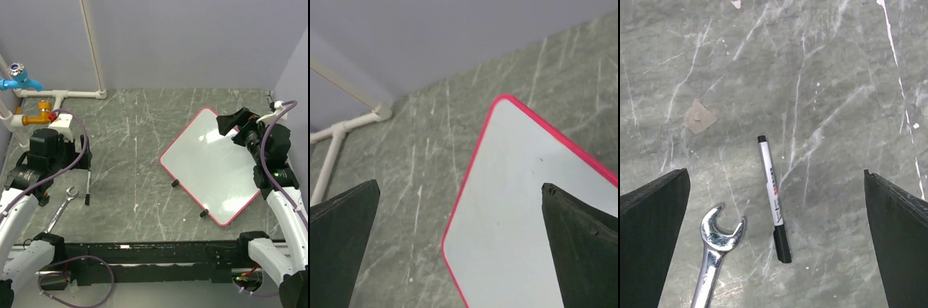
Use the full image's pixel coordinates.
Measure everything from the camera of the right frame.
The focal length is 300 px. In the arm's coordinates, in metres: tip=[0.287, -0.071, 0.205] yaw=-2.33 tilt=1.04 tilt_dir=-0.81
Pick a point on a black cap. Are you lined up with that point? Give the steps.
Black cap: pixel (782, 246)
Spot straight below the gripper: (766, 182)
Offset right in the picture ≈ 0.017 m
Offset up in the picture ≈ -0.068 m
Picture right, in the arm's axes = (cos(yaw), sin(yaw)) = (cos(-2.33), sin(-2.33)) = (-0.688, -0.725)
Picture up, in the arm's axes = (-sin(yaw), cos(yaw)) = (0.725, -0.688)
Move = offset right · picture right + offset up · picture up = 0.017 · (-0.688, -0.725) + (-0.068) · (0.725, -0.688) = (-0.061, 0.034) m
Target = tip + move = (0.287, -0.071) + (-0.061, 0.034) = (0.226, -0.037) m
Length of the move = √((-0.061)² + 0.034²) = 0.070 m
Lined up (within 0.02 m)? 0.070 ≥ 0.02, so no
